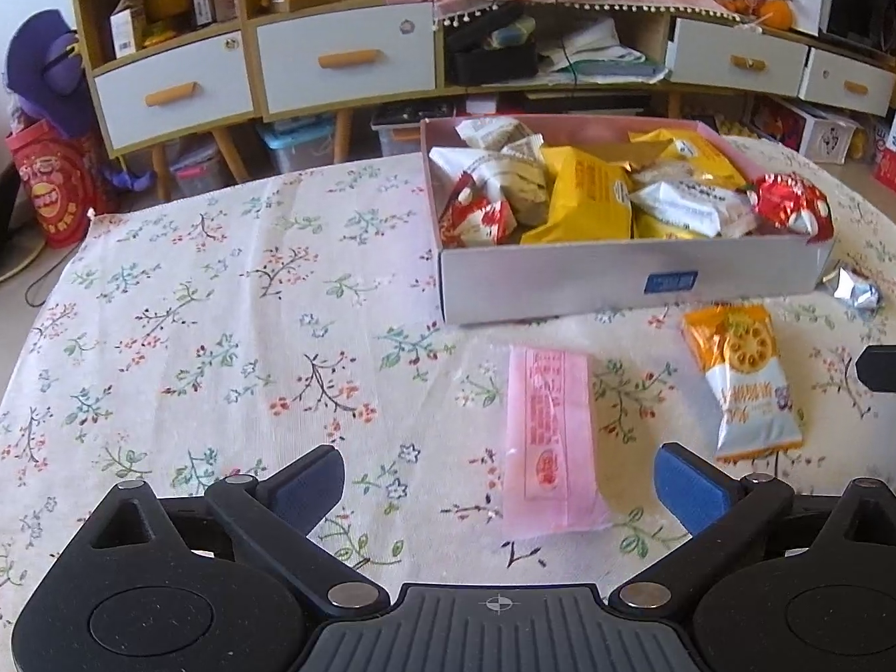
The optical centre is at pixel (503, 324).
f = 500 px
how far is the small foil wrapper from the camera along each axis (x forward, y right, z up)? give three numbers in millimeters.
280, 242, 28

